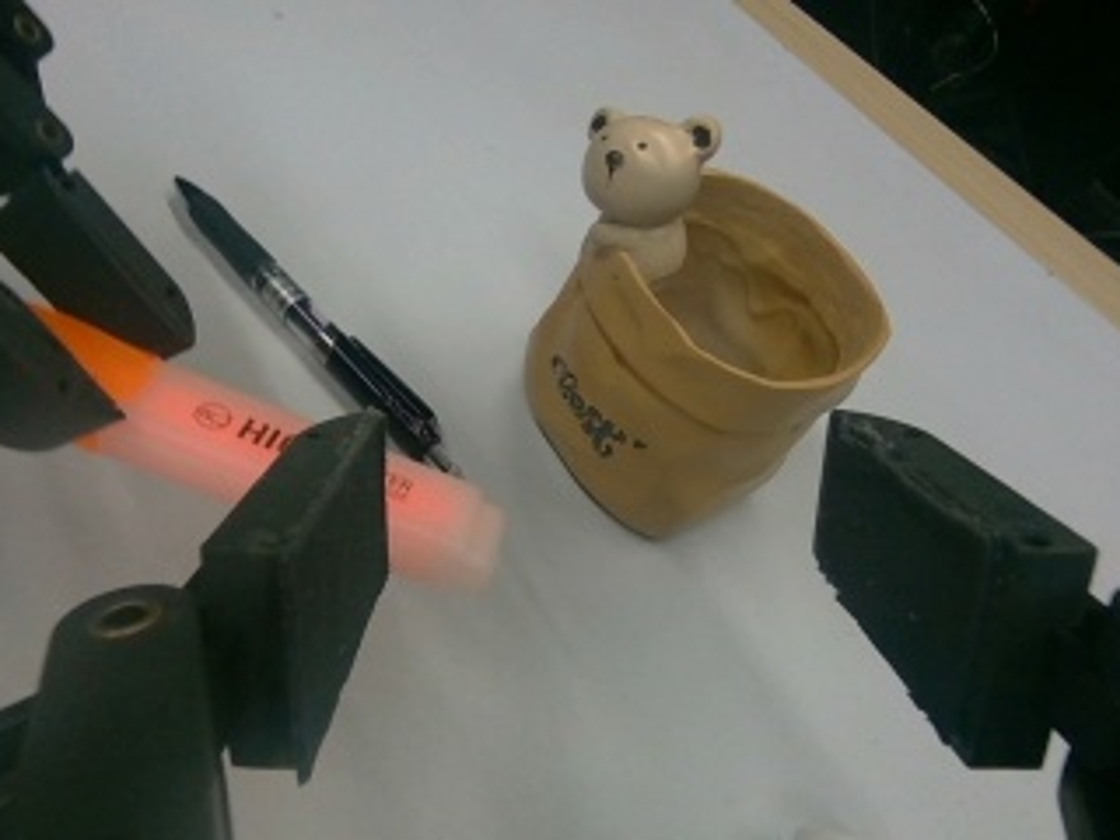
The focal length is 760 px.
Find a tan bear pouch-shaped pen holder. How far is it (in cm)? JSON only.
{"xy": [705, 393], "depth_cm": 17.3}
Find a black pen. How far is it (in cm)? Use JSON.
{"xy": [323, 341], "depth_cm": 23.2}
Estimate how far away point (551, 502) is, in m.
0.23
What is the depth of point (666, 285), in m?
0.24
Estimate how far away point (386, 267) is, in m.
0.27
